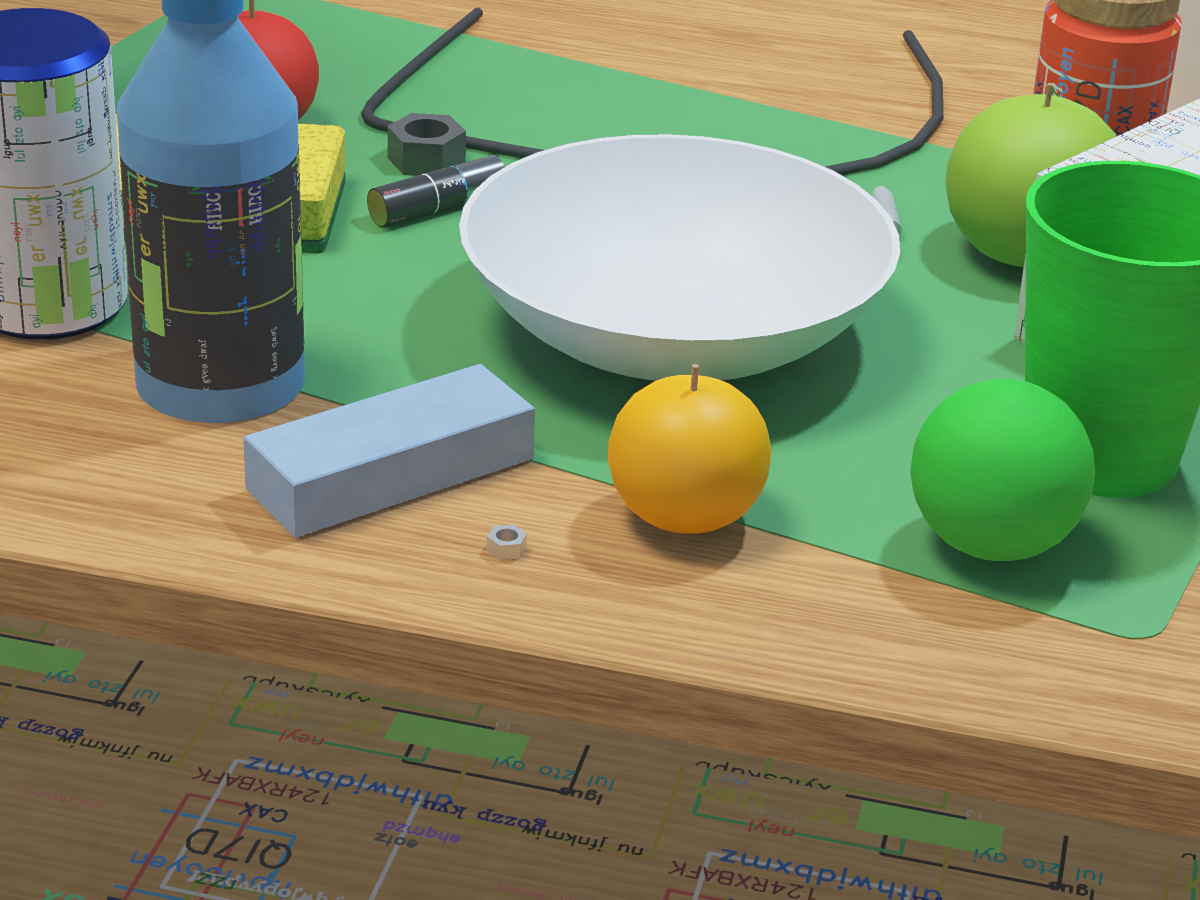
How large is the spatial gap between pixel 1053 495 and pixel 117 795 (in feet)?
3.294

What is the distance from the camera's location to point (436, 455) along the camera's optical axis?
965mm

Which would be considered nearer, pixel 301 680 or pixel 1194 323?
pixel 1194 323

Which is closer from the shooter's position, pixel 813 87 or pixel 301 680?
pixel 813 87

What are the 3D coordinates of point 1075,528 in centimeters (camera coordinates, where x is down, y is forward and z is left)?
(3.0, 97.0, -18.0)

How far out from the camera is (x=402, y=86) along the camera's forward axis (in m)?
1.282

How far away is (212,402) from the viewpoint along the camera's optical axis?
1.004 metres

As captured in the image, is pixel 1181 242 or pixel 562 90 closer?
pixel 1181 242

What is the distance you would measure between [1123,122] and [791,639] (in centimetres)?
38.6

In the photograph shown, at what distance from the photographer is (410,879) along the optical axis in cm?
169.8

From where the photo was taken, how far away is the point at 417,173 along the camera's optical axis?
119.8cm

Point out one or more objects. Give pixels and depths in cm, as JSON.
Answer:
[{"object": "nut", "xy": [506, 542], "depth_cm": 93.7}, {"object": "cup", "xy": [1118, 312], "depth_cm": 93.5}]

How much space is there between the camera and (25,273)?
103.7 centimetres

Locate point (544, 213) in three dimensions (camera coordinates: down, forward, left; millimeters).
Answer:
(-103, 1113, 24)

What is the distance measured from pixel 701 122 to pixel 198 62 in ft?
1.224

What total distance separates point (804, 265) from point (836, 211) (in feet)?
0.089

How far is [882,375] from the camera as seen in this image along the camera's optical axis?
41.74 inches

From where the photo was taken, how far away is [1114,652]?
906 millimetres
